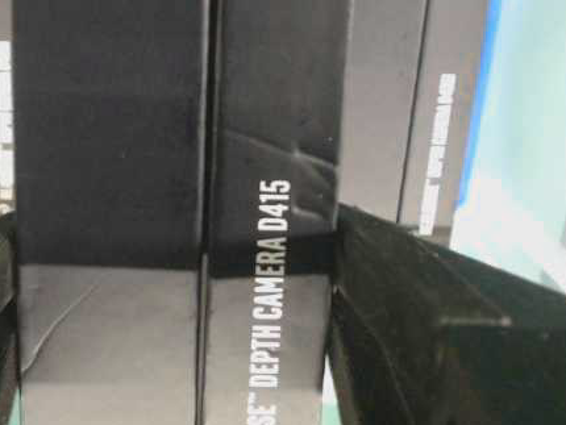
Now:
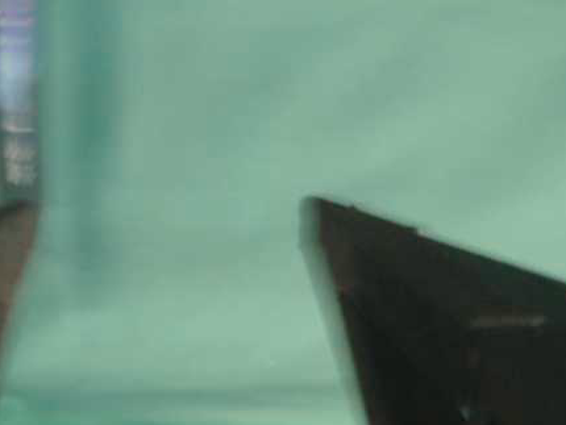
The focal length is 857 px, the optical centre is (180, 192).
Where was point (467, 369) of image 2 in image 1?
on the gripper
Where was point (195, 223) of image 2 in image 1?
out of view
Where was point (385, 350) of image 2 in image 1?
on the gripper
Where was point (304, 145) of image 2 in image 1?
out of view
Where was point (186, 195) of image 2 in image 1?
out of view
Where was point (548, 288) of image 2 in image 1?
on the gripper
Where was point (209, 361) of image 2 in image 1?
out of view
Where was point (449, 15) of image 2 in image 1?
hidden
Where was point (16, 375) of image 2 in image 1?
out of view
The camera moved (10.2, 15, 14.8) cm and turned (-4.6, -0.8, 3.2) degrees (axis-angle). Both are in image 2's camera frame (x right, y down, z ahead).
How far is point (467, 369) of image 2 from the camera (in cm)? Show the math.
In image 1: it moves with the camera, so can't triangulate
Depth by eye ≈ 9.8 cm
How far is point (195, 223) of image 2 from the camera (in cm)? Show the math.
In image 1: out of view, so can't triangulate
Depth by eye ≈ 38.4 cm
